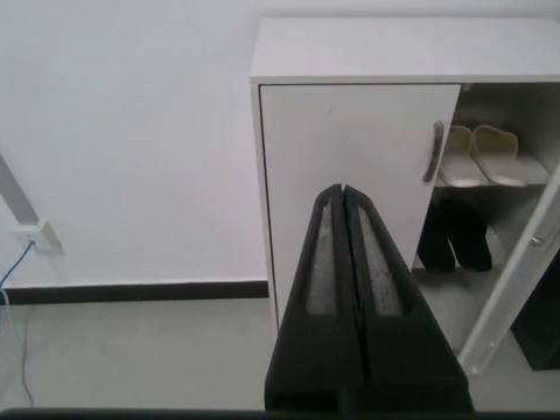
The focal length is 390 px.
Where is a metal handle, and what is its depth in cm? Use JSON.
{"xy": [427, 175], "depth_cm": 55.8}
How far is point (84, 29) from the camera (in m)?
0.664
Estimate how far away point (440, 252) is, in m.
0.819
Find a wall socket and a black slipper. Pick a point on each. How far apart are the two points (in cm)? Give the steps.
Wall socket: at (39, 233), depth ≈ 92.7 cm
Black slipper: at (464, 221), depth ≈ 87.0 cm
Gap across the image ≈ 100.8 cm
Depth gap = 92.7 - 87.0 = 5.7 cm
Total distance = sqrt(gap across the image^2 + depth gap^2) = sqrt(100.8^2 + 5.7^2) = 101.0 cm
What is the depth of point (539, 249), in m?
0.656
